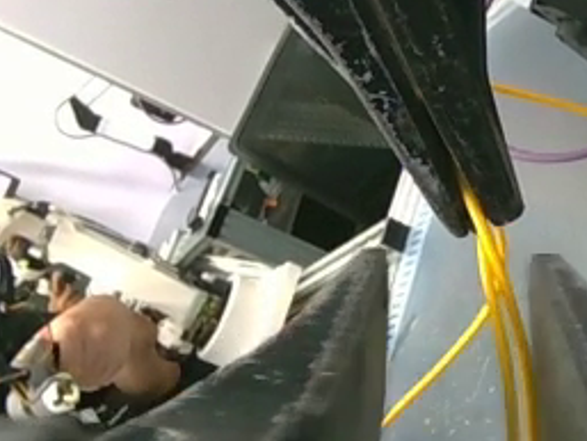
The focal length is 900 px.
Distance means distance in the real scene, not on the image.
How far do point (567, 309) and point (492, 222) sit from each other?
0.041 metres

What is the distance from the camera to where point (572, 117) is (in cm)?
67.2

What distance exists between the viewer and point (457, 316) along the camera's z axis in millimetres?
715

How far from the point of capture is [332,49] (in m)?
0.137

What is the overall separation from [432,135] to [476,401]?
0.526 meters

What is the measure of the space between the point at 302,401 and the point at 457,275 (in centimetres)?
68.0

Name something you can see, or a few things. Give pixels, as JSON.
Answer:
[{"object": "yellow cable", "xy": [510, 375]}]

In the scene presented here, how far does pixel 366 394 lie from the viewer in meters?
0.100

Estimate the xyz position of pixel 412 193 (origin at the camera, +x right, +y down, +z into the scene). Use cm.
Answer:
(12.6, -2.9, 94.4)

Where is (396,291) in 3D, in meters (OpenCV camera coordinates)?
(0.100, 0.068, 0.867)

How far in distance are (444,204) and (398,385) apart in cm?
65.0

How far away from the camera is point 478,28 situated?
5.38 inches

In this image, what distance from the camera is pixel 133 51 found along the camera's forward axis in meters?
2.148

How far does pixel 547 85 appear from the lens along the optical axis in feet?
2.419

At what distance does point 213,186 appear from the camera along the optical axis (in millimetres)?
2347
